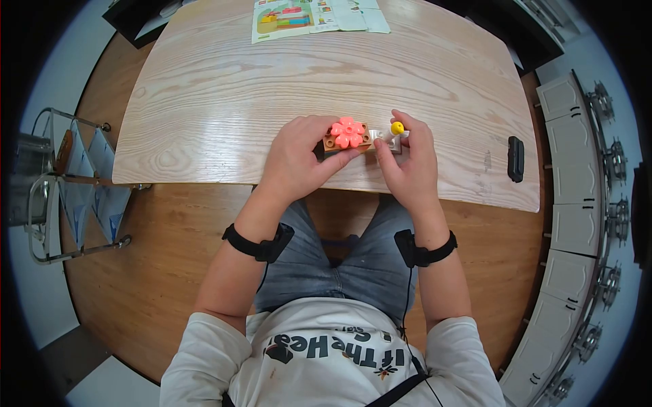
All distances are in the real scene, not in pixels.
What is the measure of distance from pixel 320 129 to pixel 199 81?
291 mm

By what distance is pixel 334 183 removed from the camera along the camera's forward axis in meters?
0.32

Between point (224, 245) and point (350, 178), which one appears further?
point (350, 178)

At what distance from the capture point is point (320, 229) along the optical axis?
1.12 m

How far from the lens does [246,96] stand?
11.79 inches

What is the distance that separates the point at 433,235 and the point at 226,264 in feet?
0.98

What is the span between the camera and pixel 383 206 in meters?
0.58

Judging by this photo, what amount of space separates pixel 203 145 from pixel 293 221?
0.28m

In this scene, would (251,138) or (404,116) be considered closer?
(404,116)

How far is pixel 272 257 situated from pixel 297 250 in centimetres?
14.3

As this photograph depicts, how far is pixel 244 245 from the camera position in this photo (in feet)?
0.89

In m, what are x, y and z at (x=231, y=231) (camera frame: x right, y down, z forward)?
(-0.140, 0.024, 0.276)

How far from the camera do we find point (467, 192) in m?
0.33

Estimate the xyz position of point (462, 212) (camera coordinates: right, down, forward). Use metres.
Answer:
(0.823, -0.017, 1.112)

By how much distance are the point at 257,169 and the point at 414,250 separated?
0.947ft

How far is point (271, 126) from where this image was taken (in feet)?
1.01

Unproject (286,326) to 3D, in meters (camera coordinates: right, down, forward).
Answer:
(-0.072, 0.187, 0.309)

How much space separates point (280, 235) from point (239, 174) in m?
0.12

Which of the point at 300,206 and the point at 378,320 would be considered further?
the point at 300,206

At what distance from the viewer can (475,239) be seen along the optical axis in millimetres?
1094

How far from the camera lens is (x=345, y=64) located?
0.31 m

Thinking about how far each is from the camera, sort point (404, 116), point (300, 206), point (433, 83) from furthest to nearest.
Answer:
1. point (300, 206)
2. point (433, 83)
3. point (404, 116)

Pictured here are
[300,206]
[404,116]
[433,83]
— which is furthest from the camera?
[300,206]
